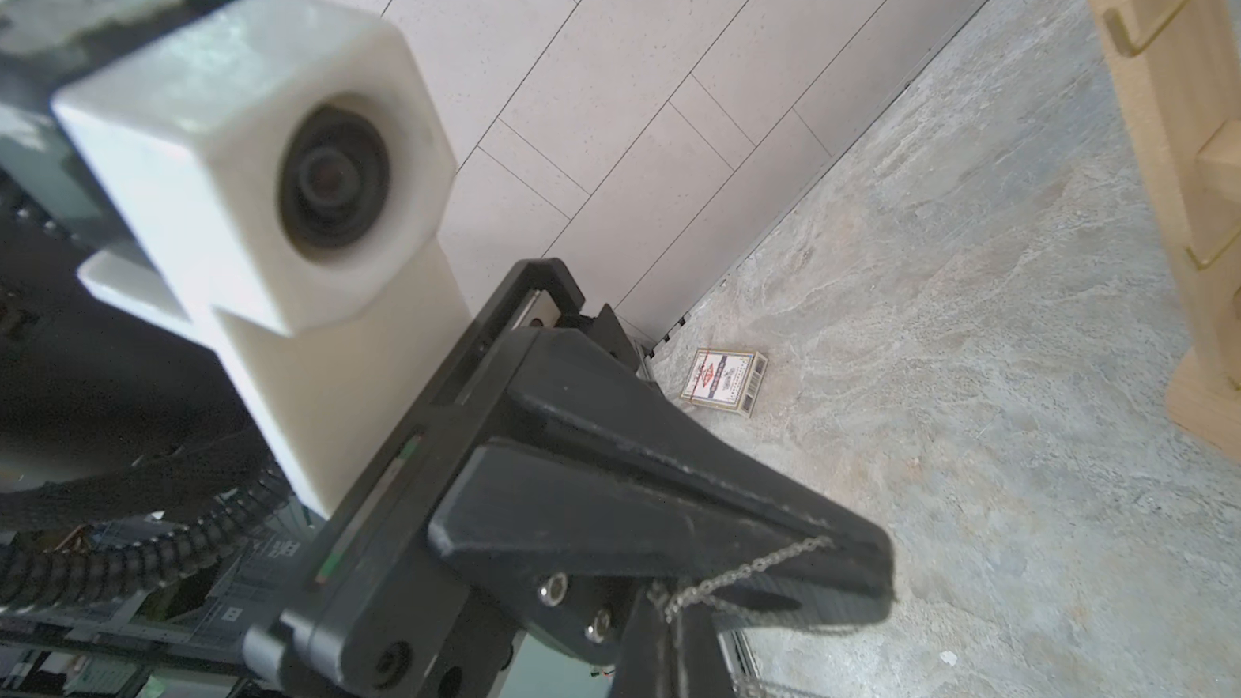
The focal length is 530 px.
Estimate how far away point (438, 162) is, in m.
0.094
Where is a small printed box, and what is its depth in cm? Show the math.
Position in the image: (724, 381)
Edges: (717, 408), (730, 351)
Span in the image = sqrt((730 - 717)**2 + (408 - 351)**2) = 58 px
True span ~ 5.8 cm
Distance from the camera = focal length * true span / span in the image = 530 * 5.8 / 58 = 53.0 cm
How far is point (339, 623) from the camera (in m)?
0.097
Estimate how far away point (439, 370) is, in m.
0.141
